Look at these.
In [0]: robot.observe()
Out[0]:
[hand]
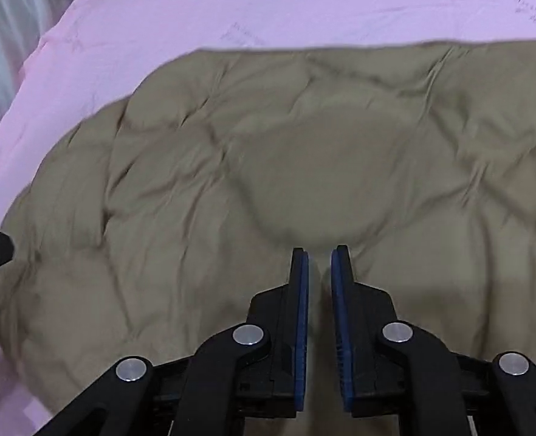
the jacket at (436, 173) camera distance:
142 millimeters
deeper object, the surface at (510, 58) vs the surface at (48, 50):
The surface at (48, 50)
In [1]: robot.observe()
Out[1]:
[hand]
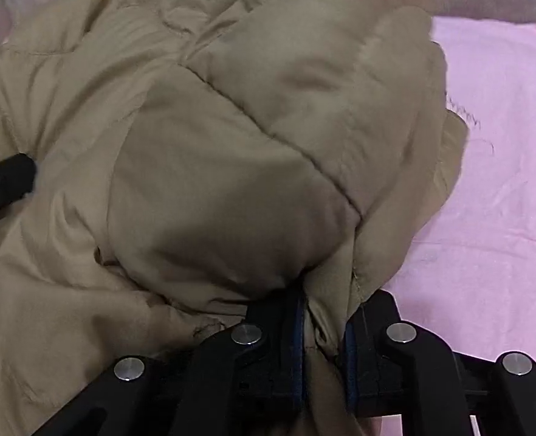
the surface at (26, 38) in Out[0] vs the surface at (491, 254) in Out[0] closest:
The surface at (491, 254) in Out[0]
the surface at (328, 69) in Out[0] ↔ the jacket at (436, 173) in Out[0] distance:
116 millimeters
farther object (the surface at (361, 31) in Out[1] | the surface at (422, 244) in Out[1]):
The surface at (422, 244) in Out[1]
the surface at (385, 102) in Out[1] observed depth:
88 millimeters
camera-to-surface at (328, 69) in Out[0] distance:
223 millimeters
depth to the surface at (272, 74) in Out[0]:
243 millimeters
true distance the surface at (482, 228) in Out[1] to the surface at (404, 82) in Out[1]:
135 millimeters
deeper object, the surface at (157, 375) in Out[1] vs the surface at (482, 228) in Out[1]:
The surface at (482, 228) in Out[1]
